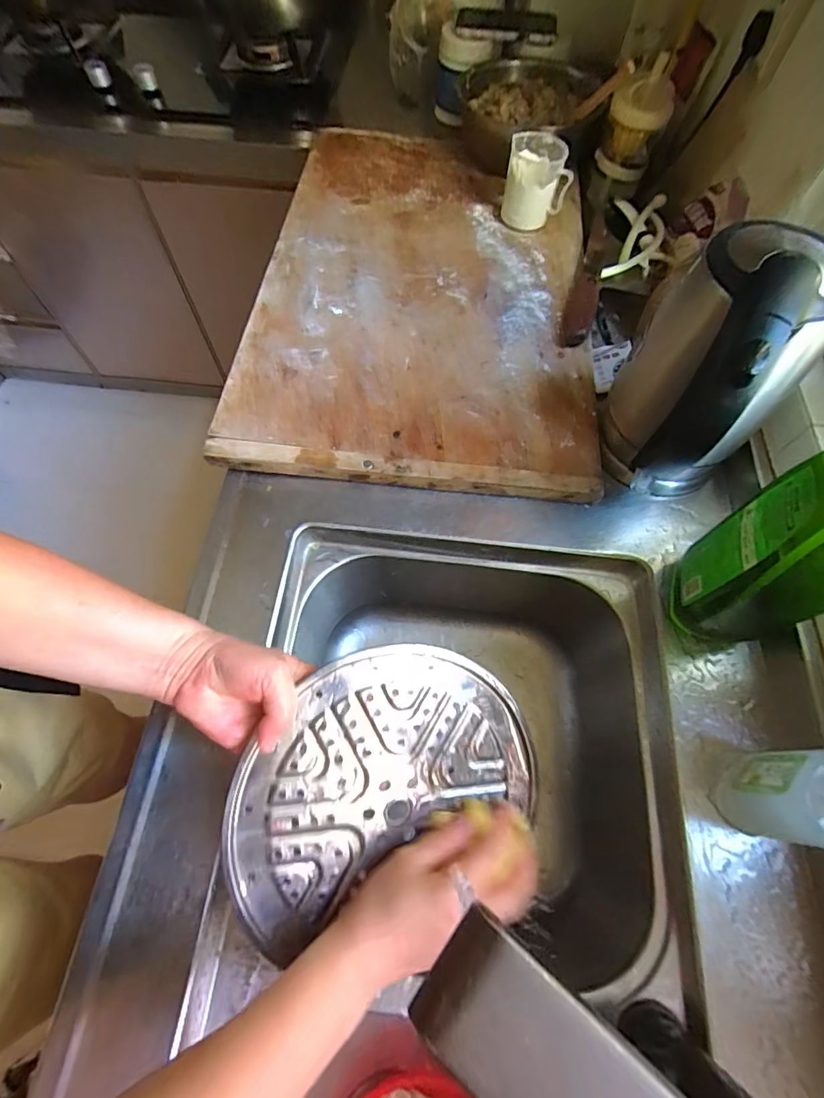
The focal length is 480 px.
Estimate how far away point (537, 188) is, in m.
0.637
